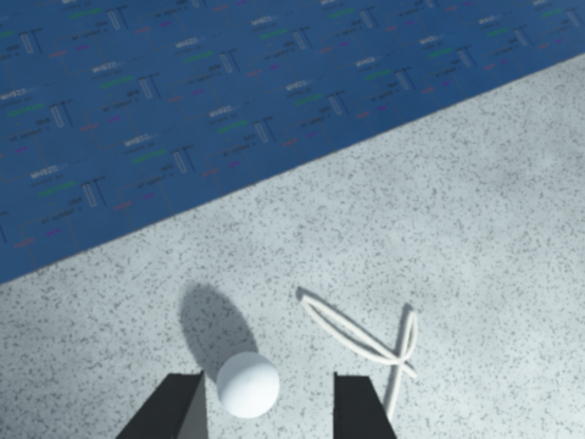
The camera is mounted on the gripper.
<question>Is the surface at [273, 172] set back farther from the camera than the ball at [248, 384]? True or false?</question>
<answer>True</answer>
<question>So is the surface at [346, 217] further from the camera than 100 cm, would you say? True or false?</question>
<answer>False</answer>
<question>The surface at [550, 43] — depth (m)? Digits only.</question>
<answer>1.679</answer>
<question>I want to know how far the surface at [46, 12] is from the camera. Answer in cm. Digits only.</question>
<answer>143.9</answer>
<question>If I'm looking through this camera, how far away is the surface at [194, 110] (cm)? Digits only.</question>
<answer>141.1</answer>
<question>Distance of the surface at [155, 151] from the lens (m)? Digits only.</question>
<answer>1.358</answer>
